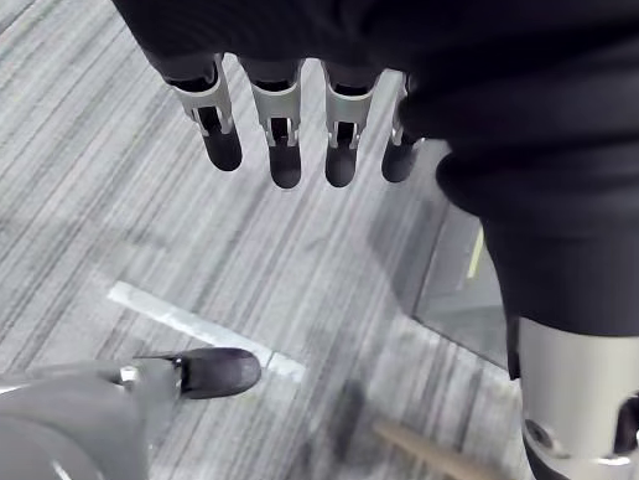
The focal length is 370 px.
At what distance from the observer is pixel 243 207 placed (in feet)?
2.009

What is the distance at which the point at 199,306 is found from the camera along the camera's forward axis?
0.572m

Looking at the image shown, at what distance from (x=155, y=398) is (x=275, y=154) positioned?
325 millimetres

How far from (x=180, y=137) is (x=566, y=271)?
630 mm

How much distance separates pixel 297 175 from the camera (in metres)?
0.189

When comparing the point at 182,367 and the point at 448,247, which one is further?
the point at 448,247

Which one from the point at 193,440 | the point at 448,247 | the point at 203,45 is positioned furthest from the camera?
the point at 448,247

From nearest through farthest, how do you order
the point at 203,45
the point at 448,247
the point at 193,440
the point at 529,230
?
1. the point at 529,230
2. the point at 203,45
3. the point at 193,440
4. the point at 448,247

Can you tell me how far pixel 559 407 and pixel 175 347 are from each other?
1.804ft

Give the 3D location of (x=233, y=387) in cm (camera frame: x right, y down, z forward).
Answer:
(-12.1, 21.0, 55.7)

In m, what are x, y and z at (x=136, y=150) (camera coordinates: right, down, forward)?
(-0.270, -0.134, 0.592)

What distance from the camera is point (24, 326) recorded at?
1.713 ft

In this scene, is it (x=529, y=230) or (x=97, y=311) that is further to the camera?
(x=97, y=311)

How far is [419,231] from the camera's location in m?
0.671

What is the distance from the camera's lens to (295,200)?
63.4 centimetres

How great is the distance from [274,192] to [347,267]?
0.569 feet

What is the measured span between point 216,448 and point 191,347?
139mm

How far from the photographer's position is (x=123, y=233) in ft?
1.864

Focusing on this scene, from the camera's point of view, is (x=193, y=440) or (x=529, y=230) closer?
(x=529, y=230)

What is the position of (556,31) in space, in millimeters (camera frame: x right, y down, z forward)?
(28, -25, 41)

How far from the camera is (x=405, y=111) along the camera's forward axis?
67mm

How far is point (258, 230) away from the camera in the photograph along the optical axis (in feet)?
2.007

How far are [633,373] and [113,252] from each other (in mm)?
603
